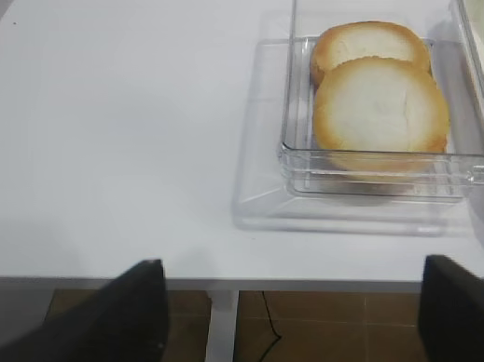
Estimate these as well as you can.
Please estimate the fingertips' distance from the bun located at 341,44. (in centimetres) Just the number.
30.8
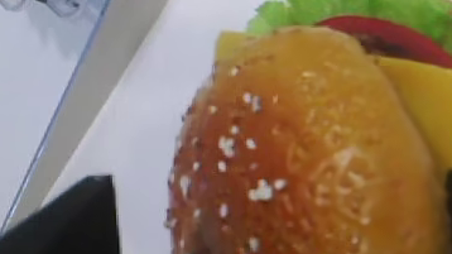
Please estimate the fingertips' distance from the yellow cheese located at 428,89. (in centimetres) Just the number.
5.4
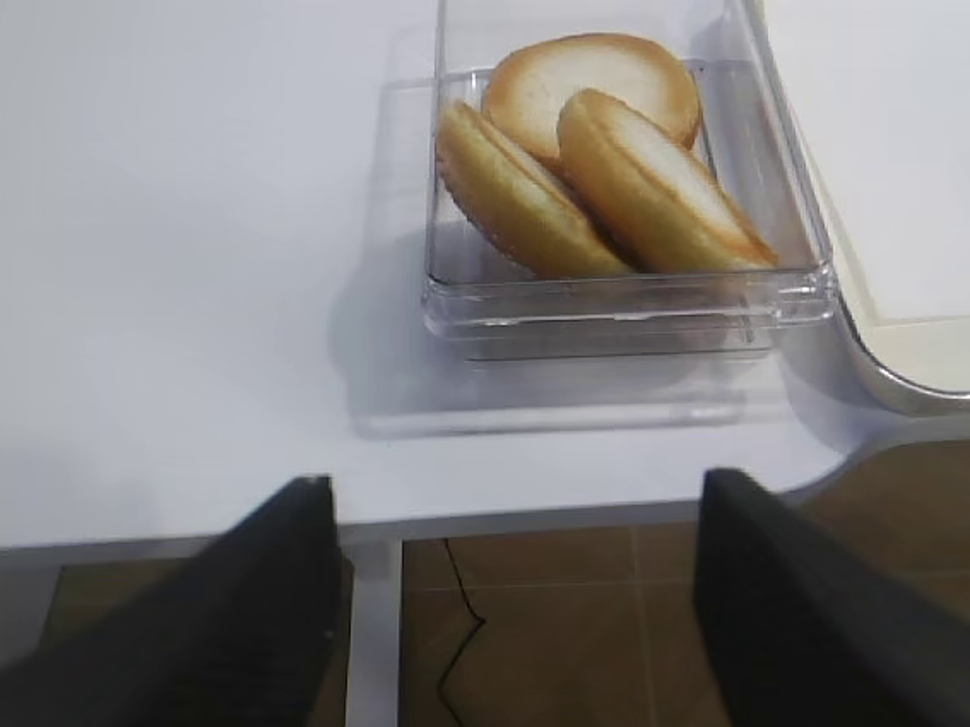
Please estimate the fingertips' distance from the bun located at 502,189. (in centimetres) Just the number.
16.3
